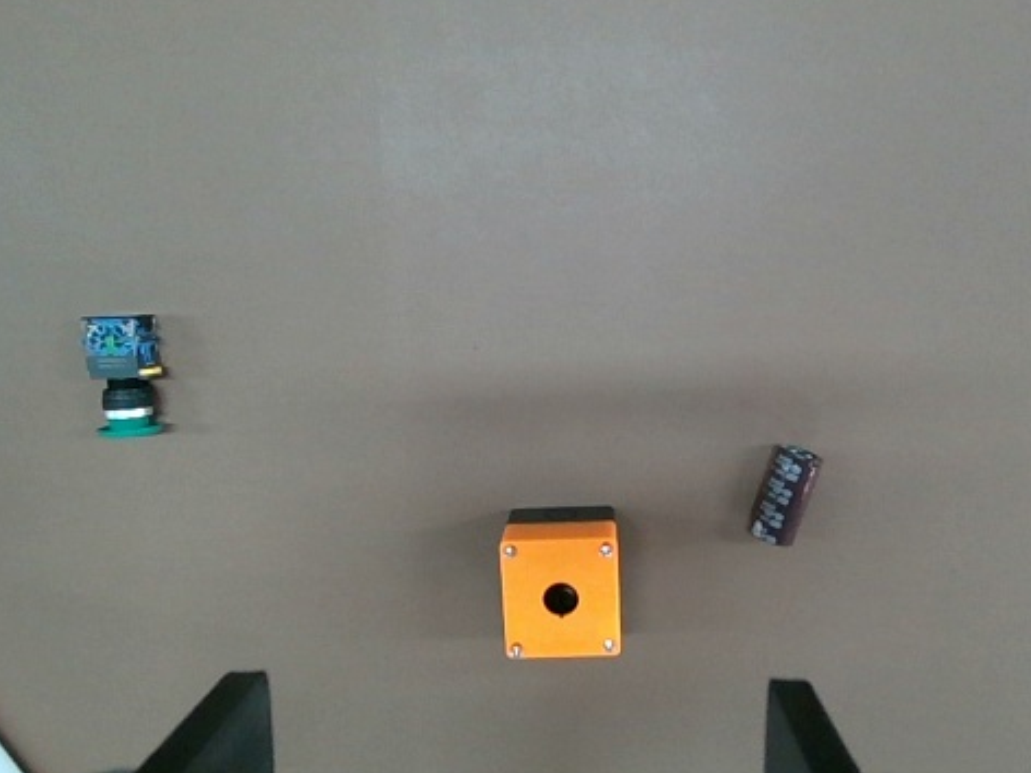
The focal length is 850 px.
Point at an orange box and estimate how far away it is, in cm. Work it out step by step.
Position in the image: (560, 553)
Opposite edges: (501, 584), (619, 581)
Size in the image = sqrt((619 - 501)^2 + (584 - 581)^2) = 118 px
Physical size ≈ 7.2 cm
Depth = focal length * physical size / size in the image = 850 * 7.2 / 118 = 51.9 cm
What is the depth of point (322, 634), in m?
0.593
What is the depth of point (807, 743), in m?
0.124
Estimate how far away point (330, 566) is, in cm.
58.3
